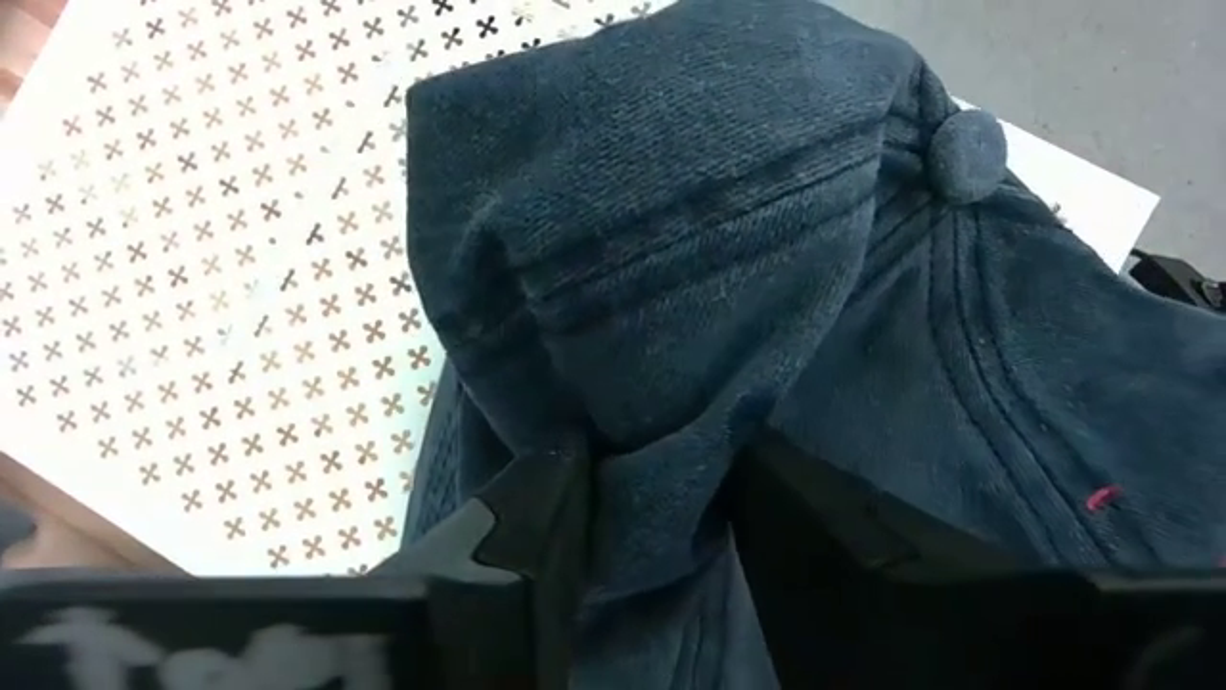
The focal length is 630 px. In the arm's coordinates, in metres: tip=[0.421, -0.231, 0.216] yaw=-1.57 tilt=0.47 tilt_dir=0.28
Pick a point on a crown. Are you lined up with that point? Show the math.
Crown: at (659, 460)
Spot straight below the gripper: (669, 452)
Gap right in the image ≈ 0.000 m
Gap up in the image ≈ 0.000 m
Image right, in the arm's axes = (cos(yaw), sin(yaw)) = (cos(-1.57), sin(-1.57)) = (0.001, -1.000)
Image up, in the arm's axes = (-sin(yaw), cos(yaw)) = (1.000, 0.001)
Move = gap right * image right + gap up * image up = 0.000 * (0.001, -1.000) + 0.000 * (1.000, 0.001) = (0.000, 0.000) m
New position = tip + move = (0.421, -0.231) + (0.000, 0.000) = (0.421, -0.231) m
Length of the move = sqrt(0.000^2 + 0.000^2) = 0.000 m
Lined up (within 0.02 m)? 0.000 < 0.02, so yes
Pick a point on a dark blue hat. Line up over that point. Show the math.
Dark blue hat: at (728, 229)
Spot straight below the gripper: (669, 452)
Gap right in the image ≈ 0.010 m
Gap up in the image ≈ 0.035 m
Image right, in the arm's axes = (cos(yaw), sin(yaw)) = (cos(-1.57), sin(-1.57)) = (0.001, -1.000)
Image up, in the arm's axes = (-sin(yaw), cos(yaw)) = (1.000, 0.001)
Move = gap right * image right + gap up * image up = 0.010 * (0.001, -1.000) + 0.035 * (1.000, 0.001) = (0.035, -0.010) m
New position = tip + move = (0.421, -0.231) + (0.035, -0.010) = (0.456, -0.241) m
Length of the move = sqrt(0.035^2 + (-0.010)^2) = 0.036 m
Lined up to begin with (within 0.02 m)? 0.036 >= 0.02, so no
